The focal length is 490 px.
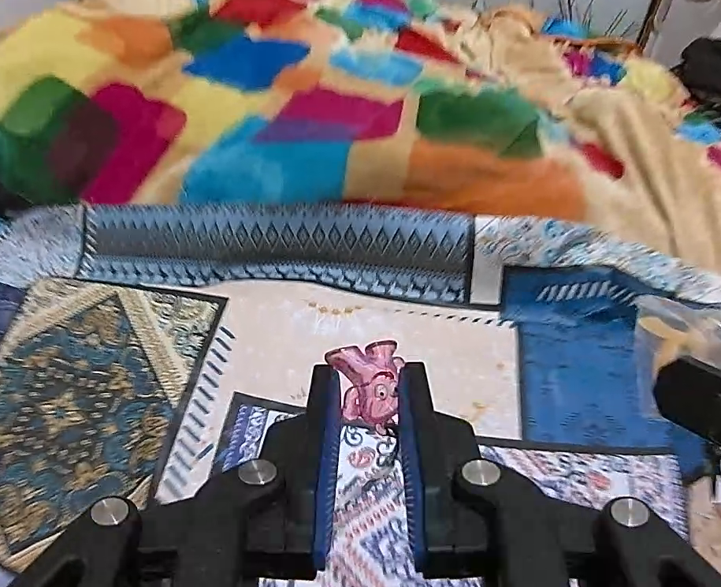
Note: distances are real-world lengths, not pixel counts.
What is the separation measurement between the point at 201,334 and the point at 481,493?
0.937ft

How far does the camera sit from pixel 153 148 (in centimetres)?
47.8

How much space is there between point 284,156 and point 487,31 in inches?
28.36

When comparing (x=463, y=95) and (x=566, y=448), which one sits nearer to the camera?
(x=566, y=448)

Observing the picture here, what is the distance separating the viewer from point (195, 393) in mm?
297

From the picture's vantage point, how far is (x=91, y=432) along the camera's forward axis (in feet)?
0.89

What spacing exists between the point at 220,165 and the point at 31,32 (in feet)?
1.26

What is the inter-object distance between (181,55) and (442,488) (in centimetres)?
64.9

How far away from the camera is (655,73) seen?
89.1cm

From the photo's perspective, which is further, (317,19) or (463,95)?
(317,19)

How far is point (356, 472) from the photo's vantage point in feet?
0.91

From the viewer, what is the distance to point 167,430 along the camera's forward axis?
0.905 ft

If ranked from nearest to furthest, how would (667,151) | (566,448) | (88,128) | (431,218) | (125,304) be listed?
(566,448) < (125,304) < (431,218) < (88,128) < (667,151)

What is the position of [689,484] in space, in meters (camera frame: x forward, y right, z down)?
(0.306, 0.266, 0.162)

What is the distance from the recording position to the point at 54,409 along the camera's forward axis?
276mm

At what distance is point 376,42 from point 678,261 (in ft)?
1.88

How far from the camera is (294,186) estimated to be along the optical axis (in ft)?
1.37

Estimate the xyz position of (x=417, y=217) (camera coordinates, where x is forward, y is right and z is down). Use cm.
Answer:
(41.8, 5.0, -6.6)

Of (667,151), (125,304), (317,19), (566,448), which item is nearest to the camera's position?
(566,448)

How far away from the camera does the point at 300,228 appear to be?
425mm

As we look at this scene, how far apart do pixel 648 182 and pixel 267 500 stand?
590mm

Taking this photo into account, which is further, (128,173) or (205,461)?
(128,173)

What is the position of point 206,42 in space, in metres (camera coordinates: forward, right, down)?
(0.606, -0.225, -0.358)
